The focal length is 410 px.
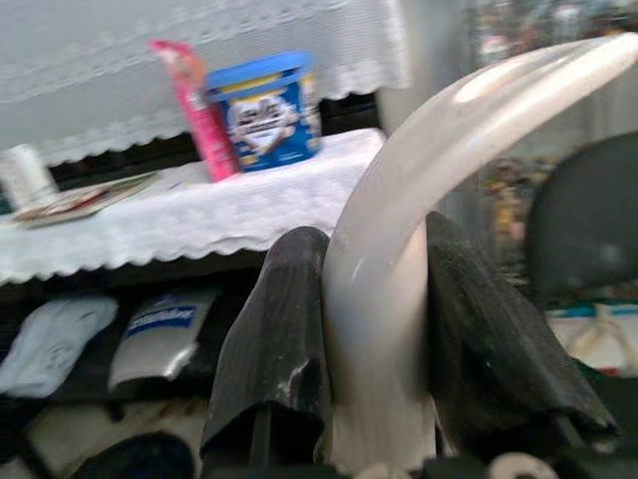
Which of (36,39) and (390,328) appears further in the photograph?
(36,39)

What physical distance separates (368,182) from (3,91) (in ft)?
3.96

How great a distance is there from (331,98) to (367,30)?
134 millimetres

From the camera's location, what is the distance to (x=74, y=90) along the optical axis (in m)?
0.92

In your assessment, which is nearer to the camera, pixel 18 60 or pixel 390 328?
pixel 390 328

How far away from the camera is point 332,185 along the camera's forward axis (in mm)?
600

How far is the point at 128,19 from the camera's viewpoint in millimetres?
824

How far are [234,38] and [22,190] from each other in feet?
1.86

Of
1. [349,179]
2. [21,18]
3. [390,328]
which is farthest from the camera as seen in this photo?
[21,18]

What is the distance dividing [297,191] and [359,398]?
55.2 centimetres

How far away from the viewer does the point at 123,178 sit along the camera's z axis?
948mm

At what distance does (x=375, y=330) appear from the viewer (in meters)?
0.07

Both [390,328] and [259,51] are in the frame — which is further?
[259,51]

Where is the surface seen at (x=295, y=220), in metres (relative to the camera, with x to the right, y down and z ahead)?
(-0.038, -0.023, 0.625)

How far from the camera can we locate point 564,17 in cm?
80.7

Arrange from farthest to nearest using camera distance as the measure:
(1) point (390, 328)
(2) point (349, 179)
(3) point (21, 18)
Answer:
(3) point (21, 18), (2) point (349, 179), (1) point (390, 328)

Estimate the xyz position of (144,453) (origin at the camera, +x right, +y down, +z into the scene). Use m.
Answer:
(-0.358, 0.444, 0.817)

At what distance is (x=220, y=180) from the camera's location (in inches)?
27.21

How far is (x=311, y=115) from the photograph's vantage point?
68.1cm

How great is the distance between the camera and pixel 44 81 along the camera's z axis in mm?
921

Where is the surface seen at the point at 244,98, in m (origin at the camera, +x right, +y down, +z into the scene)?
(-0.121, -0.218, 0.645)

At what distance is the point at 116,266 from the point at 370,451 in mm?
754

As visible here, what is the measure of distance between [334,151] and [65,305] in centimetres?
68.0
